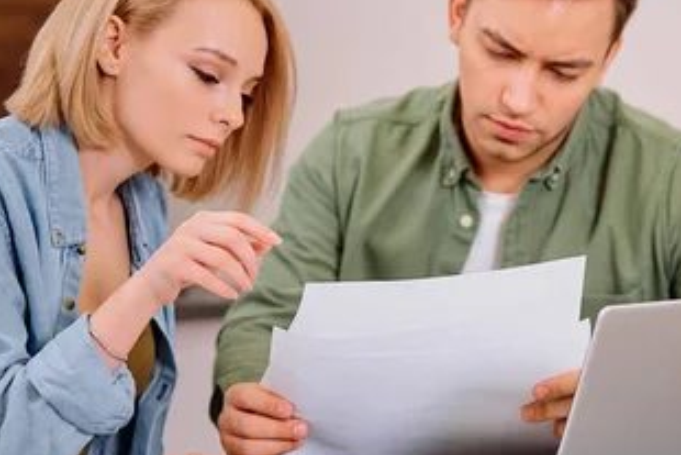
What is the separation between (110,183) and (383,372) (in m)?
0.36

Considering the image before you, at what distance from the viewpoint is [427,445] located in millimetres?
2010

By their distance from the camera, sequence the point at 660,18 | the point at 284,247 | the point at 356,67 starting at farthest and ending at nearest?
the point at 356,67
the point at 660,18
the point at 284,247

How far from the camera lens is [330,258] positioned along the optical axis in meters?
2.37

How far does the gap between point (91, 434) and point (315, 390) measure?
224mm

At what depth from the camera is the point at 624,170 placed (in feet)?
7.61

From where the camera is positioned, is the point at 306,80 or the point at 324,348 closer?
the point at 324,348

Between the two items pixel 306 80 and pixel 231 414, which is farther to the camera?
pixel 306 80

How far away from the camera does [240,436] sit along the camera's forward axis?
201cm

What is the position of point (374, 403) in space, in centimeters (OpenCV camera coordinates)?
(3, 16, 196)

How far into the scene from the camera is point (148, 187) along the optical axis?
2173 millimetres

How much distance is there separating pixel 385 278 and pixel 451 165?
147 mm

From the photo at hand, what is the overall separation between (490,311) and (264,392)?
249 mm

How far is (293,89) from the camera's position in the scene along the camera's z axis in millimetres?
2139

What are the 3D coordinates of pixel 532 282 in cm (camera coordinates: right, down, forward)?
(18, 5, 191)

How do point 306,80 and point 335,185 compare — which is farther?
point 306,80

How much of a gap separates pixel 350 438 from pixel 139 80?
1.30ft

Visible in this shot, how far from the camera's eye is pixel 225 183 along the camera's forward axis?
2172 mm

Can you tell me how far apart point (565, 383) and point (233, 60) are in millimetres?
439

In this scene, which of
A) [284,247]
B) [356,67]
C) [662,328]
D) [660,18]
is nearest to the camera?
[662,328]

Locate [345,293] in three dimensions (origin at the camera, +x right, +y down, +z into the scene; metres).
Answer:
(0.01, 0.06, 1.91)

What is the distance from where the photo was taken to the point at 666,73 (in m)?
2.82

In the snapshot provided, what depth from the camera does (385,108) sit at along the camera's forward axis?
2.42 m
